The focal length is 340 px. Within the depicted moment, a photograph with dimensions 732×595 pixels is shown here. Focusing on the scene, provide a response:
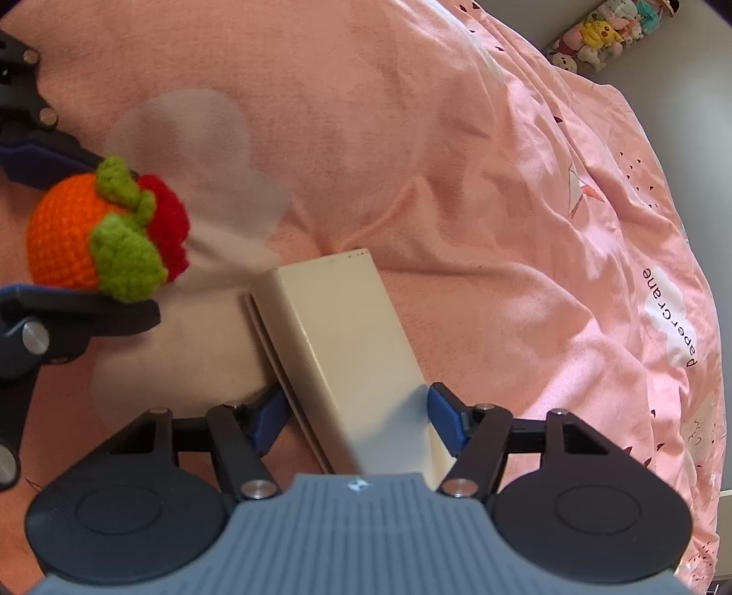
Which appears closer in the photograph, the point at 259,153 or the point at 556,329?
the point at 259,153

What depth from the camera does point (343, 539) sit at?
0.04 metres

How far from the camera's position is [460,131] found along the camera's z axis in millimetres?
141

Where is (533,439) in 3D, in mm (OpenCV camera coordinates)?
(47, 36, 80)

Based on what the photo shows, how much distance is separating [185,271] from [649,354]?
0.47 metres

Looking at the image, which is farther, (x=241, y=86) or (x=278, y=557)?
(x=241, y=86)

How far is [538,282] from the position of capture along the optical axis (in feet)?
0.65

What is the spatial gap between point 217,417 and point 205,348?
38 millimetres

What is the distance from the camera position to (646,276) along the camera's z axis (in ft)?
1.13

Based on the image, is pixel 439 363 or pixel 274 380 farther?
pixel 439 363

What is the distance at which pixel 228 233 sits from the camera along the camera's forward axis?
0.368 feet

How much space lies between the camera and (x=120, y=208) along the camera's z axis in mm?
65

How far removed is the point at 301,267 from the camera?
10.6 cm

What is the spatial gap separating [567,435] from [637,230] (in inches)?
17.72

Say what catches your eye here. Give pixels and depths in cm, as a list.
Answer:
- beige box (347, 348): 11.1 cm

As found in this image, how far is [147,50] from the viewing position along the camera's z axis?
0.212 ft

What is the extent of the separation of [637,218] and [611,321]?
243 millimetres

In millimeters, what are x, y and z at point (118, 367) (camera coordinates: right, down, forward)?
(-82, 21, 94)
